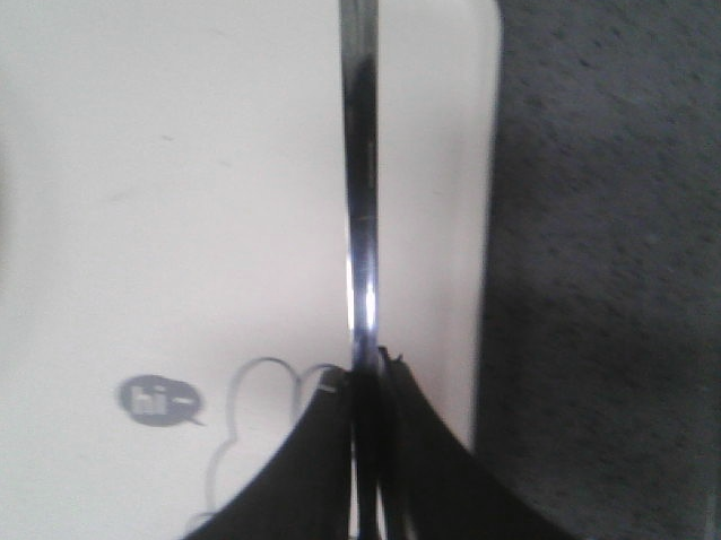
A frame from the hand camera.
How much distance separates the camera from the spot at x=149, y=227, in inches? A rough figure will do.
About 8 inches.
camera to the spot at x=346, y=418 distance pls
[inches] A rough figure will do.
4 inches or so.
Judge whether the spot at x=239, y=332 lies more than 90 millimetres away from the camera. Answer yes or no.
yes
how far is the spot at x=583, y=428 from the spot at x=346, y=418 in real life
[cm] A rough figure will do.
Approximately 14 centimetres.
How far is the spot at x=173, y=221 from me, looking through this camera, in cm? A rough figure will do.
21 centimetres, roughly.
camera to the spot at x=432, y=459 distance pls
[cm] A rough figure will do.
Depth: 8 centimetres.
